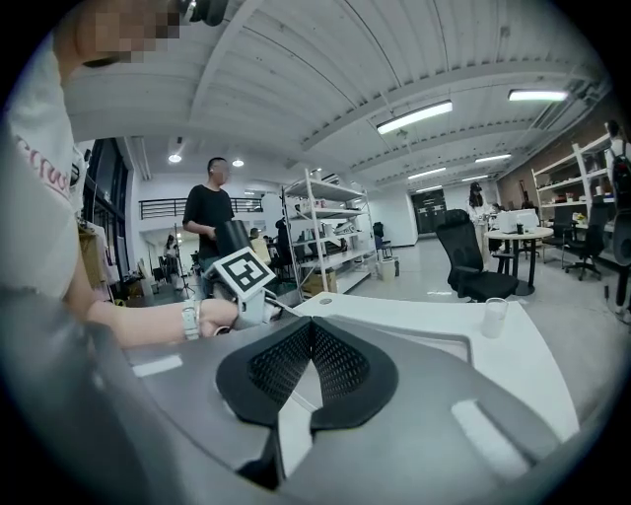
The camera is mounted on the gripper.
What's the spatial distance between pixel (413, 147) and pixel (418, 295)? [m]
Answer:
The distance of pixel (413, 147) from pixel (418, 295) is about 2.55 m.
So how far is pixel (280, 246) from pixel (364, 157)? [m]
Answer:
A straight line from pixel (280, 246) to pixel (364, 157) would be 2.44 m long.
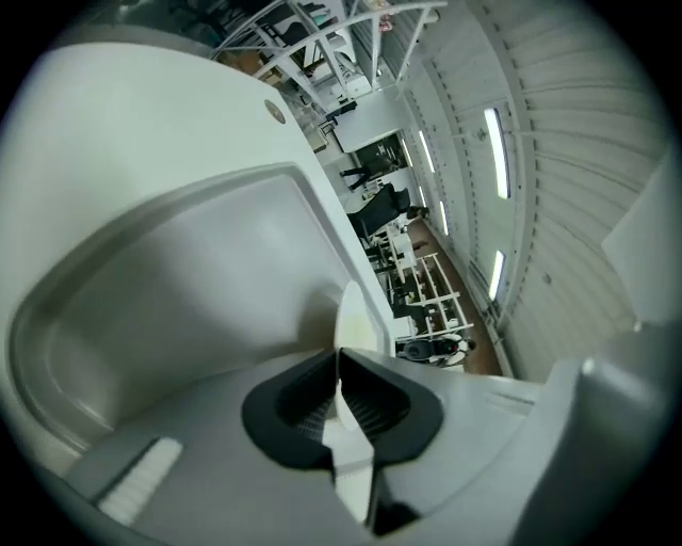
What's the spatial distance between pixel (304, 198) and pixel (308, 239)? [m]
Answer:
The distance of pixel (304, 198) from pixel (308, 239) is about 0.04 m.
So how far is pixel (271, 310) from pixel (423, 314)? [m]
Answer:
A straight line from pixel (271, 310) to pixel (423, 314) would be 2.97 m long.
